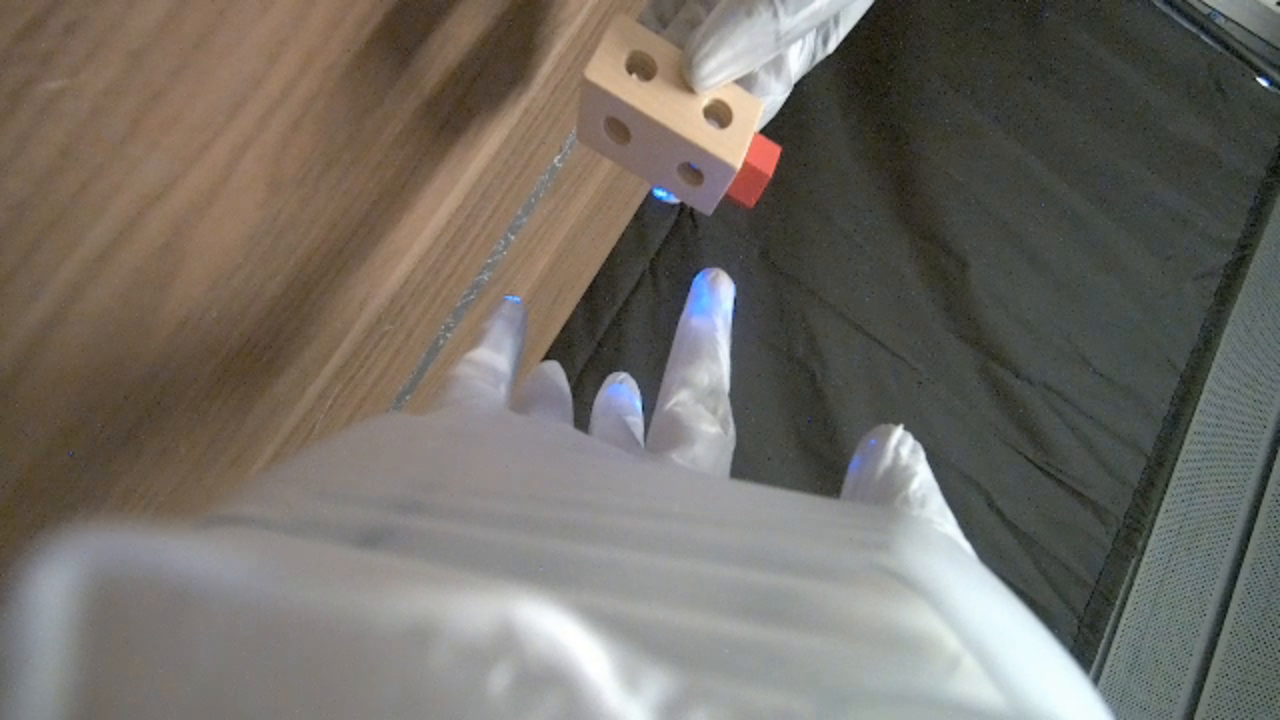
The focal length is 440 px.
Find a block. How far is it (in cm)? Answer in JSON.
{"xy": [669, 131], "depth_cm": 15.0}
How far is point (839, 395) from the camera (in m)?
0.617
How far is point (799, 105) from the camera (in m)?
0.669
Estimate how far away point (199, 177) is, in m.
0.146
